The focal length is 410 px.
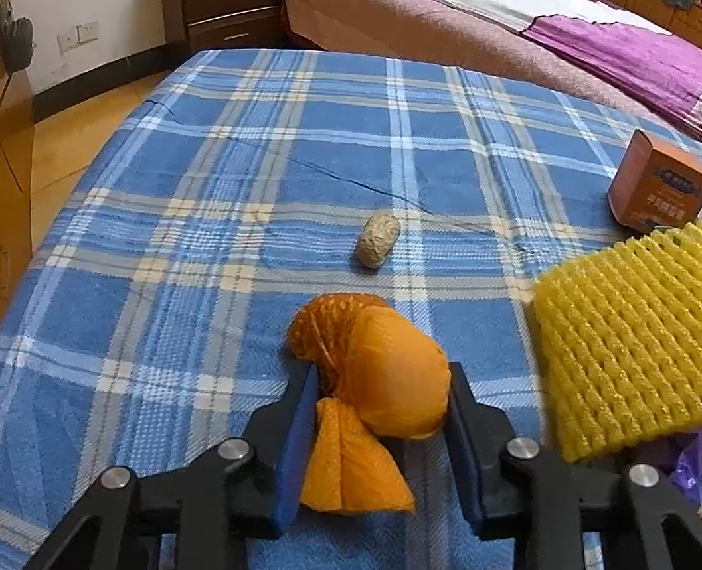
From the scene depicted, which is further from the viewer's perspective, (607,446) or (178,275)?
(178,275)

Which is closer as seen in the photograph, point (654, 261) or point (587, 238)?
point (654, 261)

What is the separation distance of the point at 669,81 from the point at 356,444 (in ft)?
3.007

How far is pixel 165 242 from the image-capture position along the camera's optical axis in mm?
163

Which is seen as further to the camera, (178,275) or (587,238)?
(587,238)

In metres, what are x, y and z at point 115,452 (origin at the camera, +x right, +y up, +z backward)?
(-0.077, -0.054, -0.108)

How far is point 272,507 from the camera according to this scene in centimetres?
6.8

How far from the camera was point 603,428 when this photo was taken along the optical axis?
0.335 feet

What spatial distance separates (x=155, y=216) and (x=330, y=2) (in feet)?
4.153

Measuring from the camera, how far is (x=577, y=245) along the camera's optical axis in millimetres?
181

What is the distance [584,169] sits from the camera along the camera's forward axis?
0.747ft

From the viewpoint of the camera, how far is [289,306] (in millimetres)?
149

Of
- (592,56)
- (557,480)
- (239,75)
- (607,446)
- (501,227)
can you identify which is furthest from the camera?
(592,56)

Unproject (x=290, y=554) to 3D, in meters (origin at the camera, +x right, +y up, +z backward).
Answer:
(-0.018, -0.076, -0.096)

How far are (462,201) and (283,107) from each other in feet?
0.423

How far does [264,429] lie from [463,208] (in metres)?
0.144

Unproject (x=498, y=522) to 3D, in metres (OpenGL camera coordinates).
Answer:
(0.027, -0.046, -0.064)

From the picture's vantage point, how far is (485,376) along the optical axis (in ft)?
0.444

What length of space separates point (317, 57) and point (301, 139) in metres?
0.128

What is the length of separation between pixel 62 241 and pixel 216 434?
0.383 ft

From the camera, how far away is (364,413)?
0.340 ft

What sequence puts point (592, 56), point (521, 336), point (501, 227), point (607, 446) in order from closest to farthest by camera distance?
point (607, 446)
point (521, 336)
point (501, 227)
point (592, 56)

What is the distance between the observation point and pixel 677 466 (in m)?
0.086
